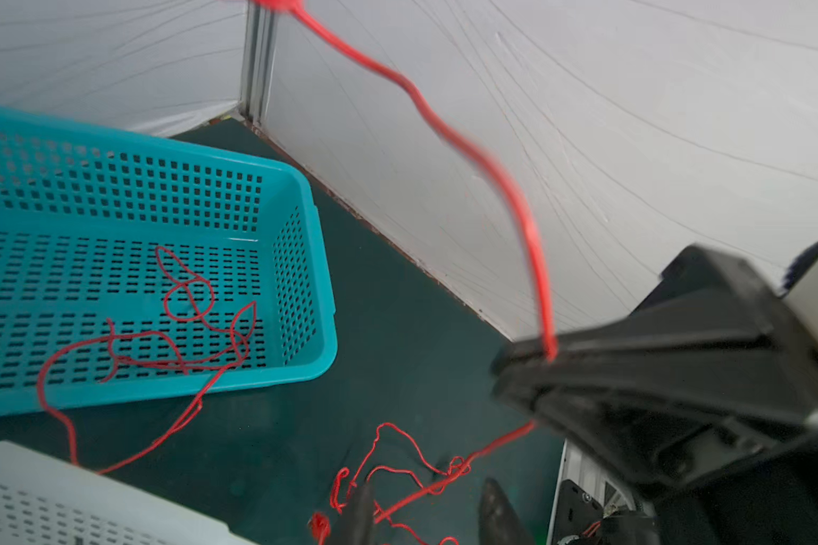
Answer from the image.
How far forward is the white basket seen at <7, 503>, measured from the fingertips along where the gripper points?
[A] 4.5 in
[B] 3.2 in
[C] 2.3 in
[B]

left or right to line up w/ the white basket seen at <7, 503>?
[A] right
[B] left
[B]

